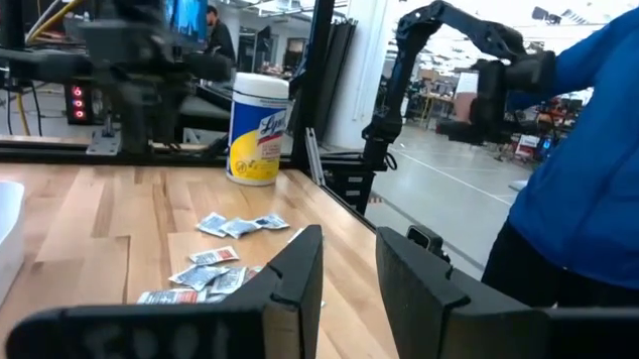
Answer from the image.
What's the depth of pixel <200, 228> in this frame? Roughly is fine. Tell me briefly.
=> I'd estimate 45 centimeters.
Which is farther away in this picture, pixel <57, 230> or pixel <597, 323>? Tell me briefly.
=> Pixel <57, 230> is further away.
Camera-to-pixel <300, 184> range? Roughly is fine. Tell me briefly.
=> Pixel <300, 184> sits about 69 centimeters away.
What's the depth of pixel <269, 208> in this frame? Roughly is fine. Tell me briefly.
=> The camera is 56 centimeters from pixel <269, 208>.
